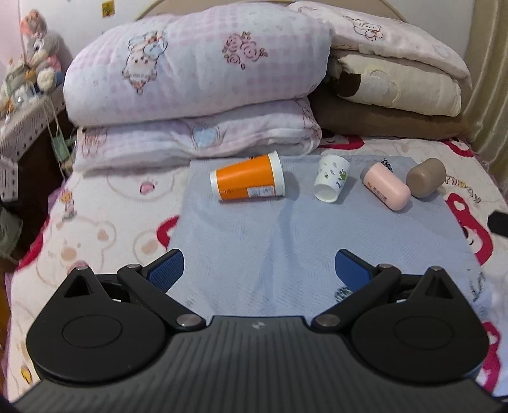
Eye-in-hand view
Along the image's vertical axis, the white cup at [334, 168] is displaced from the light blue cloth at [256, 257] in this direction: up.
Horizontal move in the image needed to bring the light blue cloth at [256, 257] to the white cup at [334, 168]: right.
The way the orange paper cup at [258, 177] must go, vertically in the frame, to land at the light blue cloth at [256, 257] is down.
